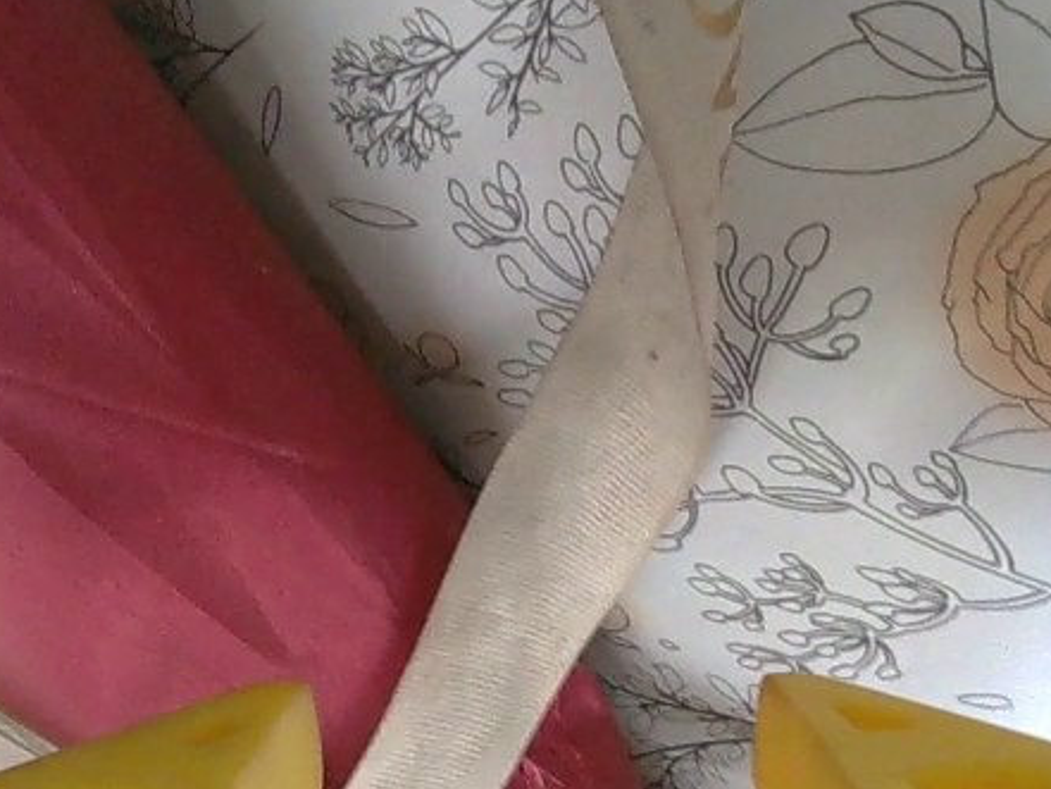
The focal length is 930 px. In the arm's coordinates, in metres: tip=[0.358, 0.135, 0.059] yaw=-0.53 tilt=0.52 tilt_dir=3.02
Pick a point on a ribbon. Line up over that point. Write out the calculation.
Ribbon: pixel (630, 344)
Where the gripper would land: (665, 498)
Gap right in the picture ≈ -0.007 m
Gap up in the picture ≈ 0.020 m
Picture right, in the arm's axes = (cos(yaw), sin(yaw)) = (cos(-0.53), sin(-0.53)) = (0.863, -0.506)
Picture up, in the arm's axes = (-sin(yaw), cos(yaw)) = (0.506, 0.863)
Move = gap right × picture right + gap up × picture up = -0.007 × (0.863, -0.506) + 0.020 × (0.506, 0.863) = (0.004, 0.021) m
Goal = tip + move = (0.358, 0.135) + (0.004, 0.021) = (0.362, 0.156) m
Distance to move = √(0.004² + 0.021²) = 0.021 m
Lined up already (within 0.02 m)? 0.021 ≥ 0.02, so no
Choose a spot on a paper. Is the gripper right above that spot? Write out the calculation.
Paper: pixel (44, 322)
Where the gripper would land: (665, 498)
Gap right in the picture ≈ -0.062 m
Gap up in the picture ≈ 0.029 m
Picture right, in the arm's axes = (cos(yaw), sin(yaw)) = (cos(-0.53), sin(-0.53)) = (0.863, -0.506)
Picture up, in the arm's axes = (-sin(yaw), cos(yaw)) = (0.506, 0.863)
Move = gap right × picture right + gap up × picture up = -0.062 × (0.863, -0.506) + 0.029 × (0.506, 0.863) = (-0.039, 0.056) m
Goal = tip + move = (0.358, 0.135) + (-0.039, 0.056) = (0.319, 0.191) m
Distance to move = √((-0.039)² + 0.056²) = 0.068 m
Lined up (within 0.02 m)? 0.068 ≥ 0.02, so no
